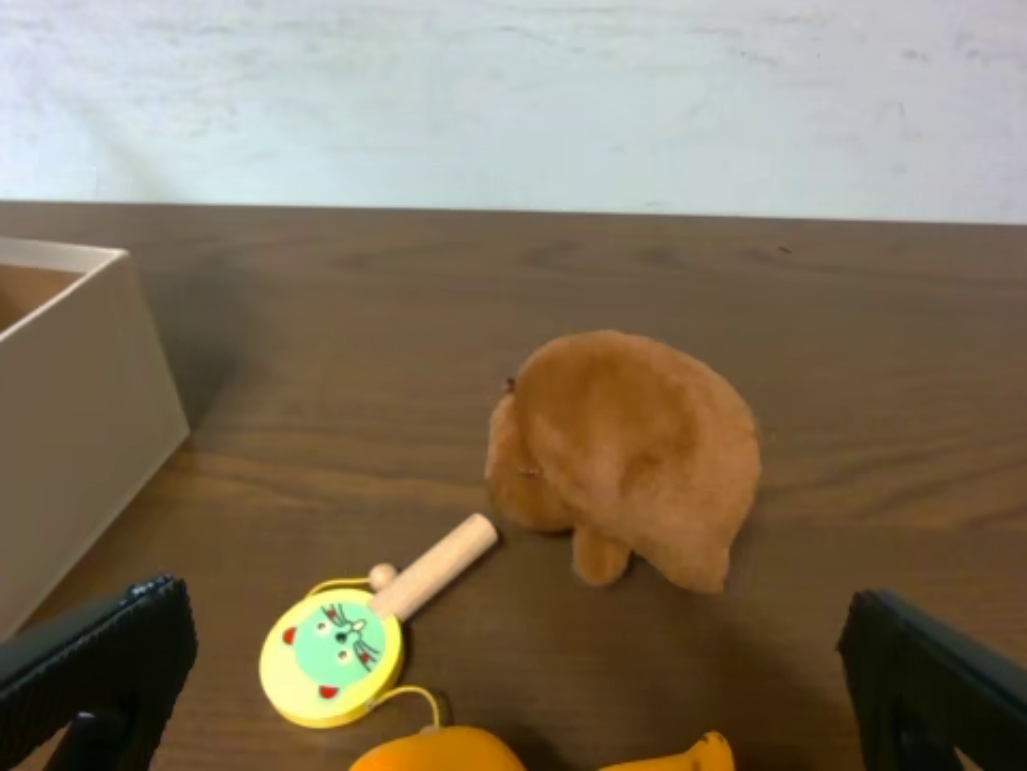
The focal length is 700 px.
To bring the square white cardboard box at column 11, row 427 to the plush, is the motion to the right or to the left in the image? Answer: right
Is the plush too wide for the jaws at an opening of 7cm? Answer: yes
